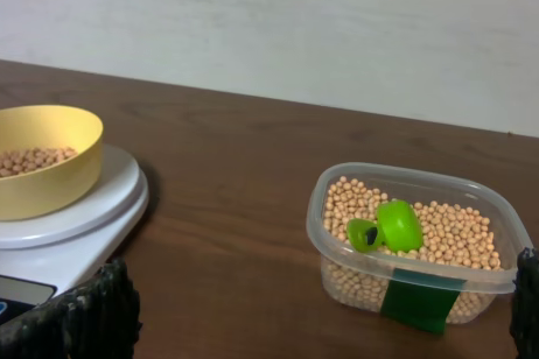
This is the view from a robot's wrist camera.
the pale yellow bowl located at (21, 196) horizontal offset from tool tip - Left 20.4 cm
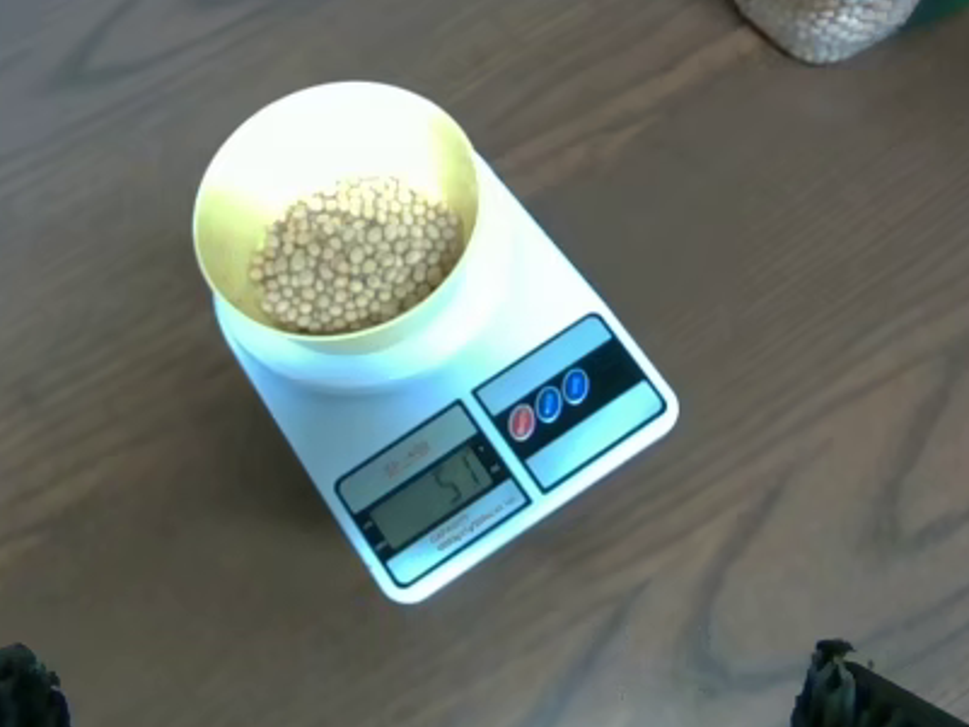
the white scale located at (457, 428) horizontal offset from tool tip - Right 1.0 cm
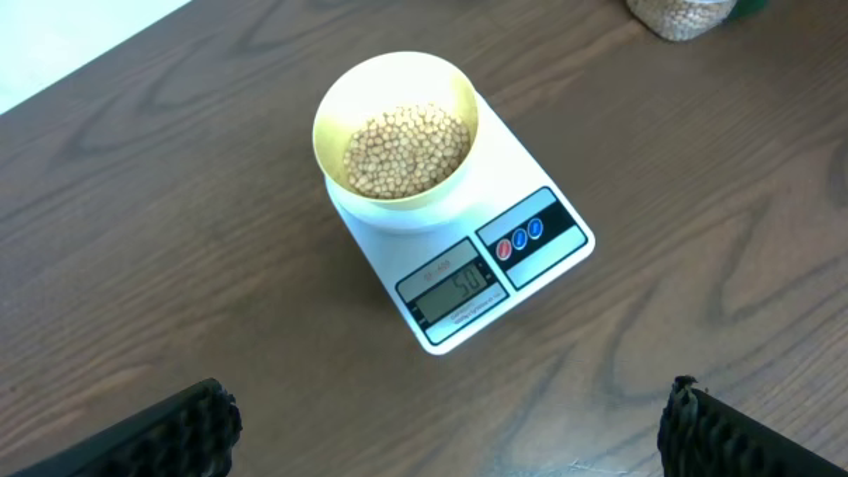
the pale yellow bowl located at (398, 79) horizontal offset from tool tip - Left 4.2 cm
